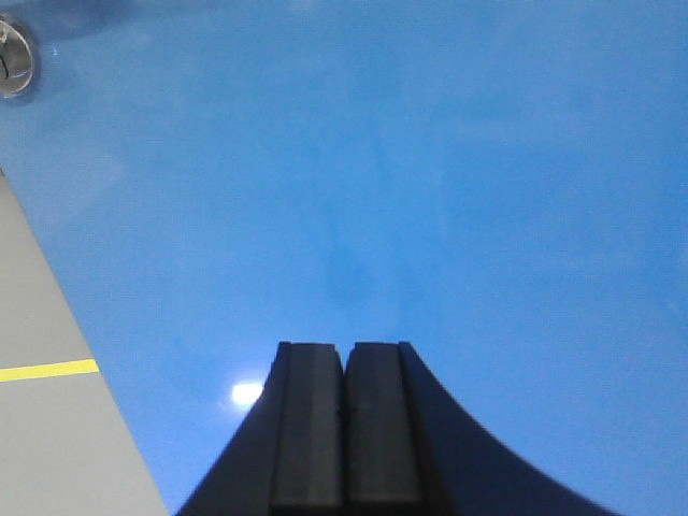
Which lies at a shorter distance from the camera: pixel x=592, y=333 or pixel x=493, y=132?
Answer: pixel x=493, y=132
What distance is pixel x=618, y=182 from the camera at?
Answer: approximately 15 inches
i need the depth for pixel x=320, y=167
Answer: approximately 16 inches
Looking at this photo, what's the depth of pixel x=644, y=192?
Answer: approximately 15 inches
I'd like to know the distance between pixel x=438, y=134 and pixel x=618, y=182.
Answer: approximately 5 inches
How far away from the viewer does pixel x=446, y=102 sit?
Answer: approximately 15 inches
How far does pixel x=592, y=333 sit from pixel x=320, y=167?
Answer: approximately 10 inches
